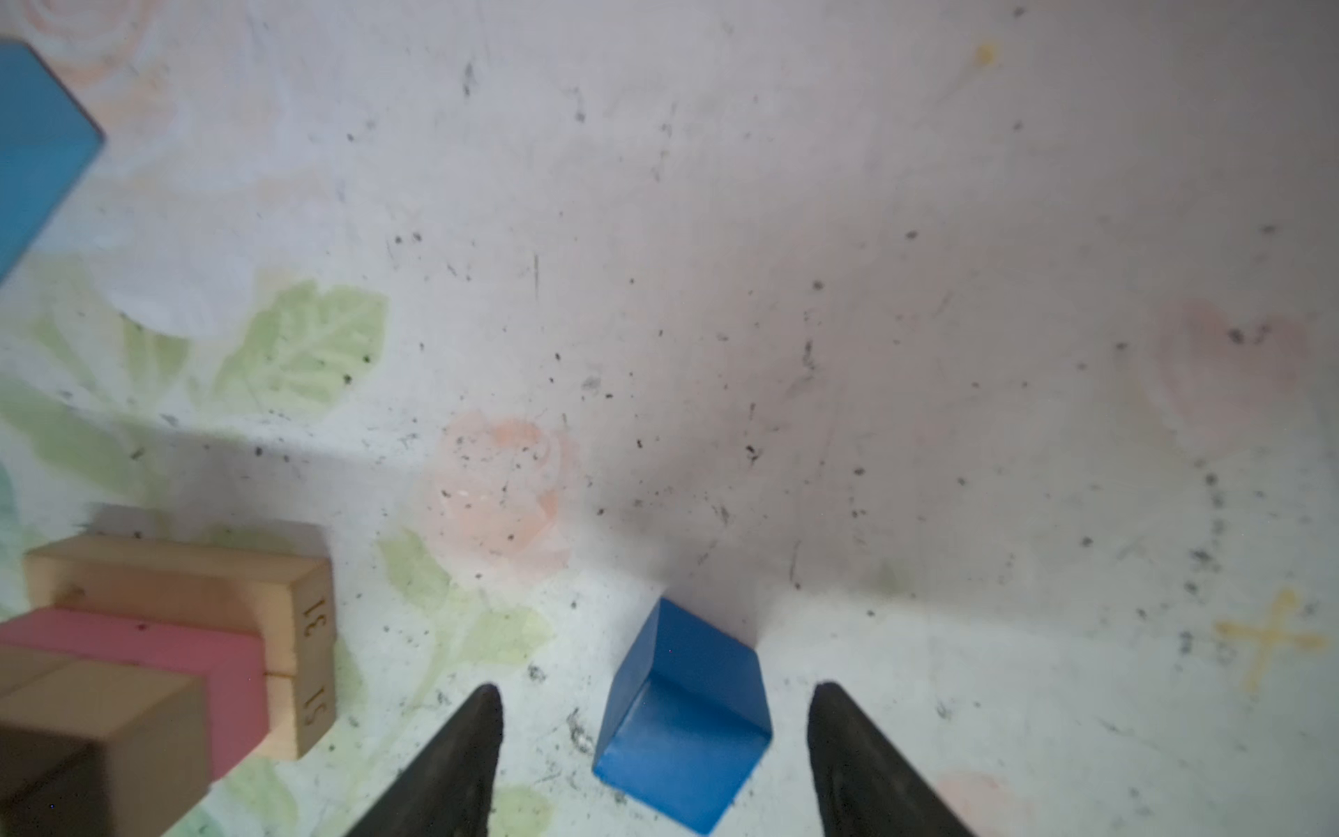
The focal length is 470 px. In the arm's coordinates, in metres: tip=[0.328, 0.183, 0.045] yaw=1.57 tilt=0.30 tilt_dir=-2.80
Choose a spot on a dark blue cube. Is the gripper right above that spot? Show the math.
Dark blue cube: at (685, 730)
Spot straight below the gripper: (654, 688)
Gap right in the image ~ 0.007 m
Gap up in the image ~ -0.009 m
Image right, in the arm's axes = (cos(yaw), sin(yaw)) = (cos(1.57), sin(1.57)) = (0.001, 1.000)
Image up, in the arm's axes = (-sin(yaw), cos(yaw)) = (-1.000, 0.001)
Move = gap right * image right + gap up * image up = 0.007 * (0.001, 1.000) + (-0.009) * (-1.000, 0.001) = (0.009, 0.007) m
Target = tip + move = (0.328, 0.183) + (0.009, 0.007) = (0.337, 0.190) m
Distance to move = sqrt(0.009**2 + 0.007**2) = 0.011 m
Lined up (within 0.02 m)? 0.011 < 0.02, so yes
